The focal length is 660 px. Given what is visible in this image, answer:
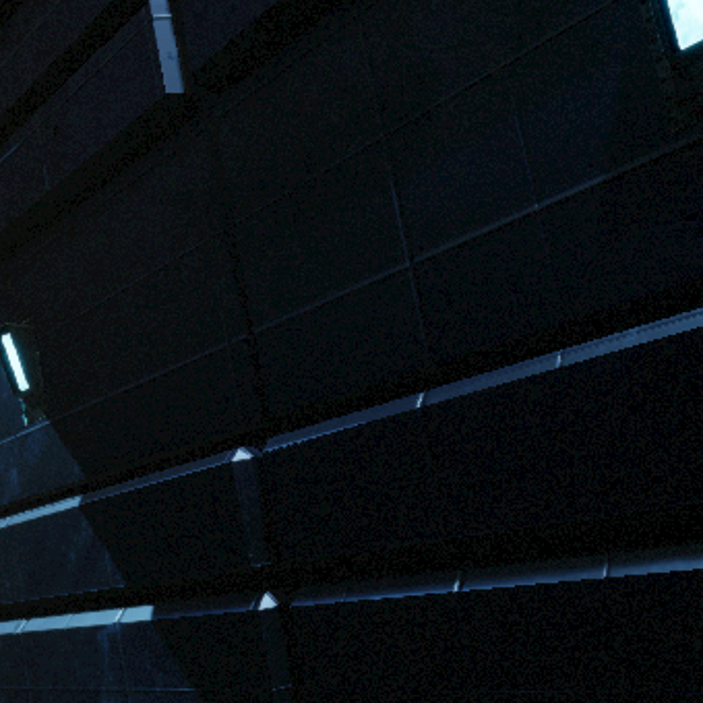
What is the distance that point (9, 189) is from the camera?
19.8 ft

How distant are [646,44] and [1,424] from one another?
6.11m

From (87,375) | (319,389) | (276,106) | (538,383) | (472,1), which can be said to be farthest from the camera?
(87,375)

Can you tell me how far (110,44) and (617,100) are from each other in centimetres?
373

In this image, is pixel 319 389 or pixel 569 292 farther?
pixel 319 389

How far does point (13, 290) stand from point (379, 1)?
4.29m

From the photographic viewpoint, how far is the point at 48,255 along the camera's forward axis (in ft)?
19.8

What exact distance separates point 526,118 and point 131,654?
440 cm

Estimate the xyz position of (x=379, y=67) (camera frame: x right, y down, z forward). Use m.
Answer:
(0.17, -1.55, 3.95)

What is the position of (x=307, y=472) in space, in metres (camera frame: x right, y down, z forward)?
(-0.25, 0.72, 3.80)

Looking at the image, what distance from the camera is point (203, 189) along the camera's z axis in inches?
189

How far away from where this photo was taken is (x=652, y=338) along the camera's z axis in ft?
8.92

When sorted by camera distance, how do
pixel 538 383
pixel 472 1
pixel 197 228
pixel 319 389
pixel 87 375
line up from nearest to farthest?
pixel 538 383 < pixel 472 1 < pixel 319 389 < pixel 197 228 < pixel 87 375

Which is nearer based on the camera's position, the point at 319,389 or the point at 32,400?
the point at 319,389

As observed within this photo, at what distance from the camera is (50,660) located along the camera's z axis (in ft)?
17.6

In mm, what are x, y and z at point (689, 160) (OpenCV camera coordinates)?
(1444, -791, 2891)

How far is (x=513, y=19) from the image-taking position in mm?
3460

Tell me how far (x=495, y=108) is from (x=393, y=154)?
62 centimetres

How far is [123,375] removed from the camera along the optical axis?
5.29 metres

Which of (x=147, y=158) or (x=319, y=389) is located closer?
(x=319, y=389)

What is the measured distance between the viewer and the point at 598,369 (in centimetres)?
283

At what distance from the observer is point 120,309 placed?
5.34 meters

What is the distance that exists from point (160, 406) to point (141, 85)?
2.22 meters
